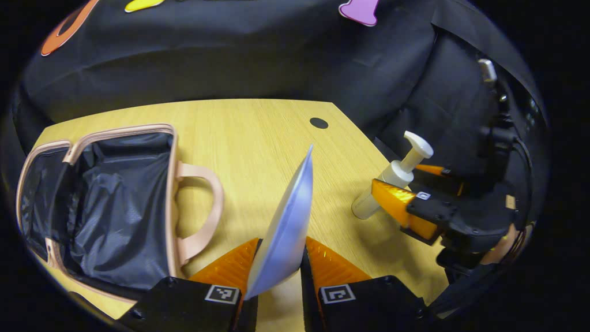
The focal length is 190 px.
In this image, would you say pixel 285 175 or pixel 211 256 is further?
pixel 285 175

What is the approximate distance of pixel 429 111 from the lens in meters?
0.576

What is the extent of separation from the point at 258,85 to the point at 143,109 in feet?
1.129

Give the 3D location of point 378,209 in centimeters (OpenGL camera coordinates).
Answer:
(14.0, -8.2, -28.1)

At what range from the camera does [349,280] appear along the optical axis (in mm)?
77

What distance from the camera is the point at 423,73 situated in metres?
0.474

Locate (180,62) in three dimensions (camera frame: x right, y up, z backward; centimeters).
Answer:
(-28.2, 29.6, -32.8)

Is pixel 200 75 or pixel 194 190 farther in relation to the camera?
pixel 200 75

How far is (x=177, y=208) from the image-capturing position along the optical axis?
0.752 feet

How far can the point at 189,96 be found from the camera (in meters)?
0.420

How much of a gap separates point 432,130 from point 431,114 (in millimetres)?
105

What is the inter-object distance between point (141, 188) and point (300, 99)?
539mm

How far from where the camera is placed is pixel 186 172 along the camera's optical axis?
8.80 inches

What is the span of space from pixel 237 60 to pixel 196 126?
22.4cm

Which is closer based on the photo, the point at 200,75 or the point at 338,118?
the point at 200,75

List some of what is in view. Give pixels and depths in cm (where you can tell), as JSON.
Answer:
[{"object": "tabletop", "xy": [256, 136], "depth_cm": 39.8}, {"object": "flat pale tube", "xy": [288, 223]}, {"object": "suitcase", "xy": [112, 205]}]

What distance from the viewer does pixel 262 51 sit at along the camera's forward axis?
15.47 inches

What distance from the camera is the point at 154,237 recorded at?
18.2cm
